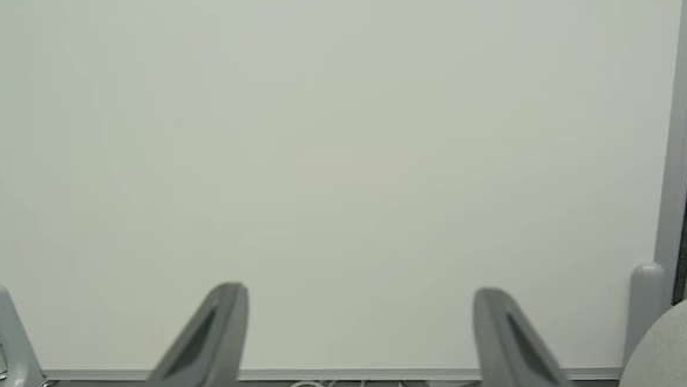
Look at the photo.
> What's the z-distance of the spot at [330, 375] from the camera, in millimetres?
851mm.
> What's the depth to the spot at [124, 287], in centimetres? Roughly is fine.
87cm.
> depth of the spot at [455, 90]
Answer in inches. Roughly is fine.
27in.
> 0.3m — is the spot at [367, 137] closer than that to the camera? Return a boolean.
False
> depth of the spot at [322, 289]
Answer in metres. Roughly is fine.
0.81m.
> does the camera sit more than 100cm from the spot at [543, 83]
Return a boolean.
False
